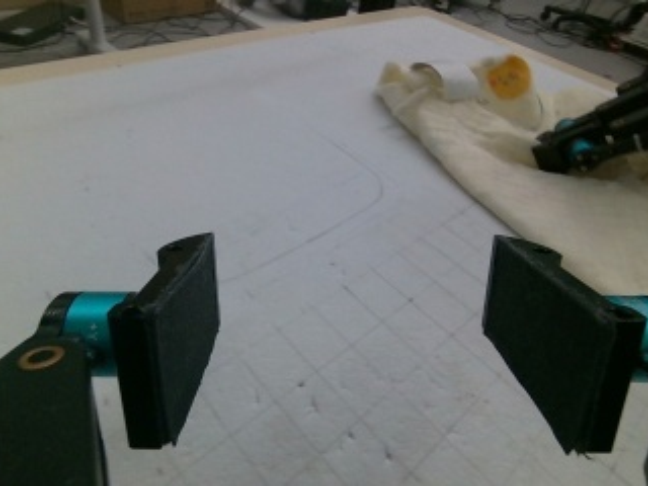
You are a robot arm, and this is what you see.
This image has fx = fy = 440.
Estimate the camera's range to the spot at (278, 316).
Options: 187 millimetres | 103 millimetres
187 millimetres
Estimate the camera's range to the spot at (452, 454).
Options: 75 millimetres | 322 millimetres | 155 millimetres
155 millimetres
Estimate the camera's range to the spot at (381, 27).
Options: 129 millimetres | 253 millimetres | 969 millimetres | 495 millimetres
495 millimetres
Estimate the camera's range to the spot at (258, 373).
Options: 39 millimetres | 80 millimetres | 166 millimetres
166 millimetres
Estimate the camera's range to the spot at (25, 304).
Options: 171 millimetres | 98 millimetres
171 millimetres
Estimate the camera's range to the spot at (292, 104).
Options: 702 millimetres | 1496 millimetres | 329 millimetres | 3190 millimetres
329 millimetres
